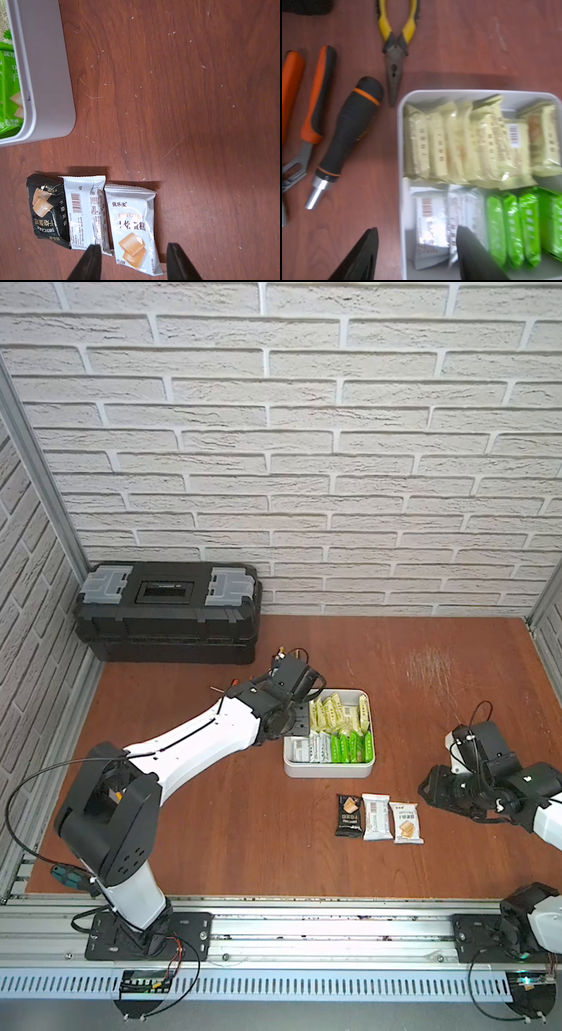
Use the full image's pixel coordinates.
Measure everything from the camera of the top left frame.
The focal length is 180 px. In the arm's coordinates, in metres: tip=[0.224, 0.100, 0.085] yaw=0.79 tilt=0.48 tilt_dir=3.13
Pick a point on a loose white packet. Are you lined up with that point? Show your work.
Loose white packet: pixel (132, 226)
Where the gripper would land: (167, 201)
Offset right in the picture ≈ -0.028 m
Offset up in the picture ≈ -0.021 m
Picture right, in the arm's axes = (cos(yaw), sin(yaw)) = (cos(0.79), sin(0.79)) = (0.704, 0.710)
Picture up, in the arm's axes = (-sin(yaw), cos(yaw)) = (-0.710, 0.704)
Move = offset right × picture right + offset up × picture up = -0.028 × (0.704, 0.710) + (-0.021) × (-0.710, 0.704) = (-0.005, -0.035) m
New position = tip + move = (0.224, 0.100) + (-0.005, -0.035) = (0.219, 0.065) m
Distance to move = √((-0.005)² + (-0.035)²) = 0.035 m
Lined up (within 0.02 m)? 0.035 ≥ 0.02, so no
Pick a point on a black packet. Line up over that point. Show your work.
Black packet: pixel (49, 207)
Where the gripper would land: (167, 201)
Offset right in the picture ≈ -0.127 m
Offset up in the picture ≈ -0.019 m
Picture right, in the arm's axes = (cos(yaw), sin(yaw)) = (cos(0.79), sin(0.79)) = (0.704, 0.710)
Picture up, in the arm's axes = (-sin(yaw), cos(yaw)) = (-0.710, 0.704)
Move = offset right × picture right + offset up × picture up = -0.127 × (0.704, 0.710) + (-0.019) × (-0.710, 0.704) = (-0.076, -0.104) m
New position = tip + move = (0.224, 0.100) + (-0.076, -0.104) = (0.148, -0.004) m
Distance to move = √((-0.076)² + (-0.104)²) = 0.129 m
Lined up before moving (within 0.02 m)? 0.129 ≥ 0.02, so no
